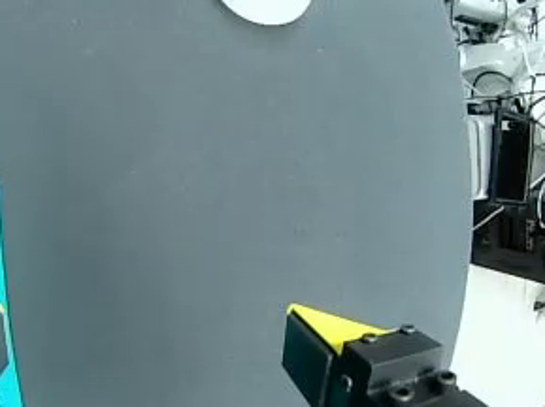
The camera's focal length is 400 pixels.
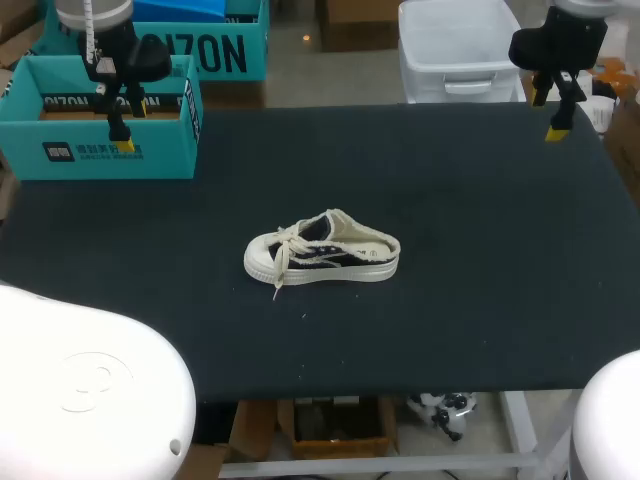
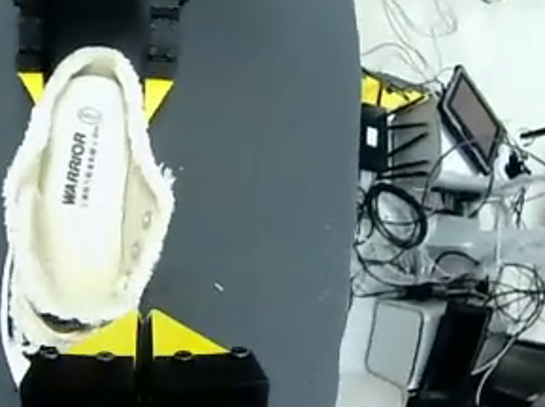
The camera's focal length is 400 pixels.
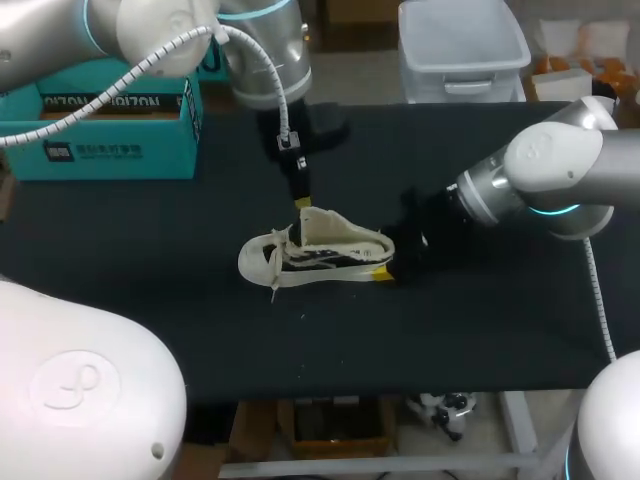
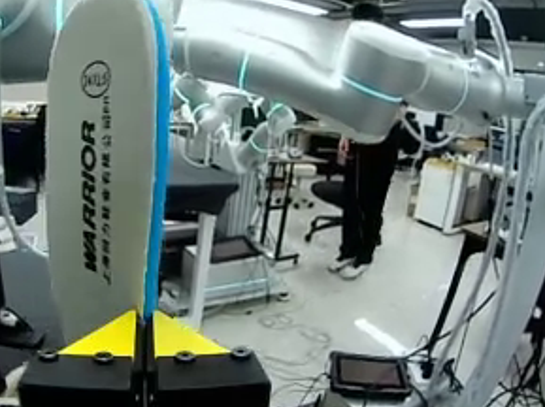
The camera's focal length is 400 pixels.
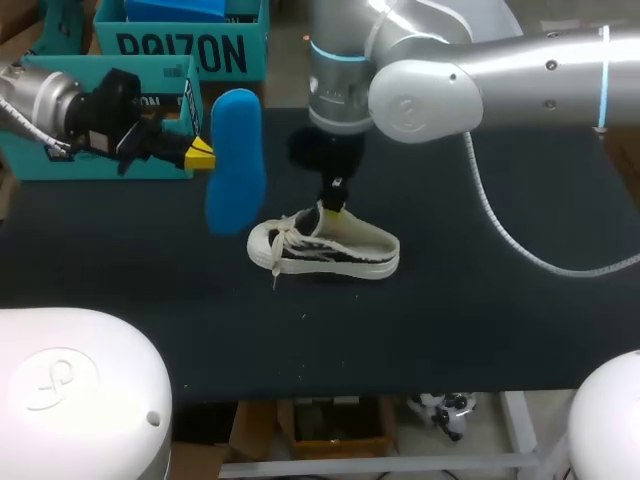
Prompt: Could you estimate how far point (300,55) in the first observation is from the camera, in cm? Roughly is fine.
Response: 33 centimeters

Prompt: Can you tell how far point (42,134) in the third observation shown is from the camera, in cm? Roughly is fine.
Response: 20 centimeters

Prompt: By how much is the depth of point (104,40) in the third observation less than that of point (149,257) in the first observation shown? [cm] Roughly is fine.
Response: 6 centimeters

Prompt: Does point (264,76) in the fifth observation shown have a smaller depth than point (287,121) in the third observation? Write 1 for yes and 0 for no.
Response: 0

